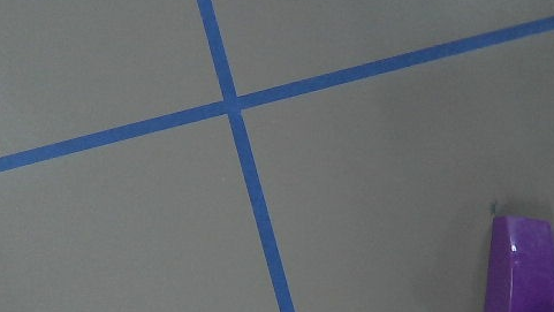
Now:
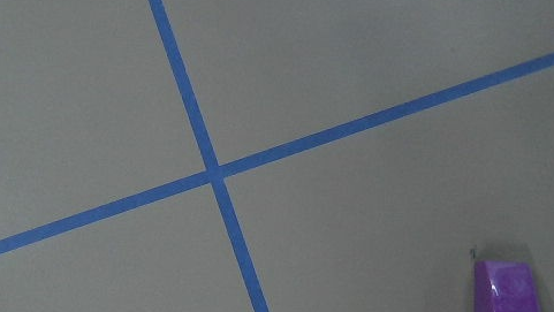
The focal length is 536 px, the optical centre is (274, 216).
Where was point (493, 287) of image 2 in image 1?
[512, 242]
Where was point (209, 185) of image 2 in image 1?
[225, 116]
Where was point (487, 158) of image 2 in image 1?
[518, 110]
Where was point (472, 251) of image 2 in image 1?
[492, 205]
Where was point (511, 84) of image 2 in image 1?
[550, 35]
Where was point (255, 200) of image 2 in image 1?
[272, 136]
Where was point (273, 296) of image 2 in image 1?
[284, 236]
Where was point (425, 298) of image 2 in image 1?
[440, 250]
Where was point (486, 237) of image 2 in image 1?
[508, 192]
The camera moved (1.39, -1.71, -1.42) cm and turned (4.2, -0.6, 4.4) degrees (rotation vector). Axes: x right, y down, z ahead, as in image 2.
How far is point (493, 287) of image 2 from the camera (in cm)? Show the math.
Match in image 1: (512, 242)
Lens distortion: small
With the camera's turn undone = (512, 242) rotated by (-4.2, 0.6, -4.4) degrees = (523, 263)
Disparity in x = 523 − 493 = 30 px
Pixels from centre = 523 − 274 = 249 px
Depth = (focal length × move right − pixels from centre × move ahead) / disparity = (536 × 1.39 − 249 × (-1.42)) / 30 = (745.04 − (-353.58)) / 30 = 1098.62 / 30 = 36.6 cm
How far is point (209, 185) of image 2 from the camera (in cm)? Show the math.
Match in image 1: (225, 116)
Lens distortion: small
With the camera's turn undone = (225, 116) rotated by (-4.2, 0.6, -4.4) degrees = (225, 160)
Disparity in y = 160 − 185 = -25 px
Pixels from centre = 160 − 216 = -56 px
Depth = (focal length × move down − pixels from centre × move ahead) / disparity = (536 × (-1.71) − (-56) × (-1.42)) / (-25) = (-916.56 − 79.52) / (-25) = -996.08 / (-25) = 39.8 cm
